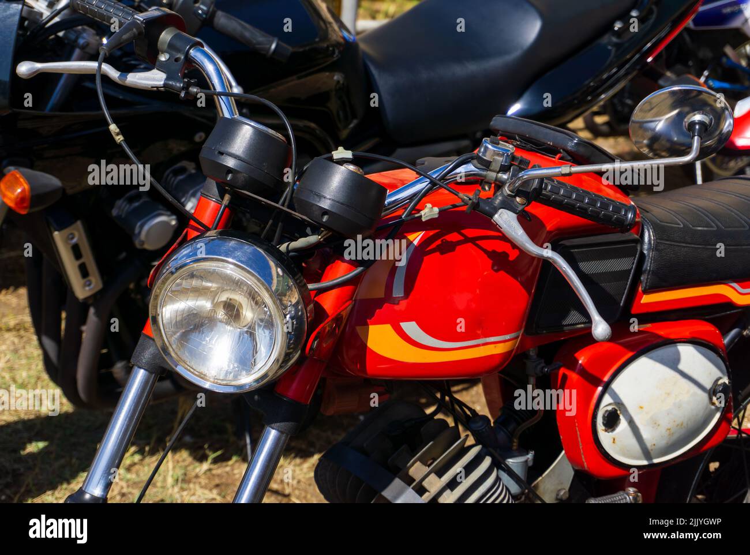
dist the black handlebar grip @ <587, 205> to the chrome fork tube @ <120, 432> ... 0.54 m
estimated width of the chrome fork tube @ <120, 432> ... 0.03 m
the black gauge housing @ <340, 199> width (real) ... 0.09 m
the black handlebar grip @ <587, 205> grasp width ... 0.03 m
